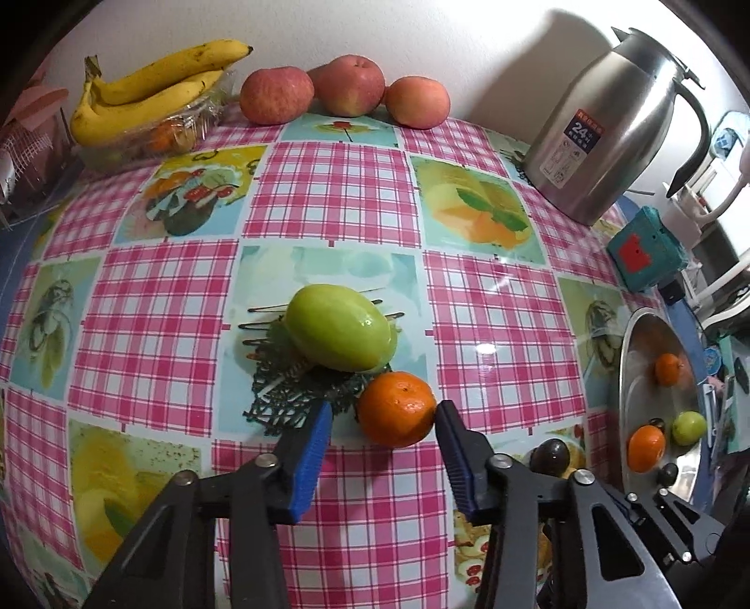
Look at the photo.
- Give your best guess for how wide the green fruit located at x=340, y=326 is.
(1) 0.083 m (2) 0.039 m
- (2)
- How far do you reckon the green fruit located at x=340, y=326 is from the orange located at x=396, y=408?
(1) 0.197 m (2) 0.422 m (3) 0.043 m (4) 0.092 m
- (3)
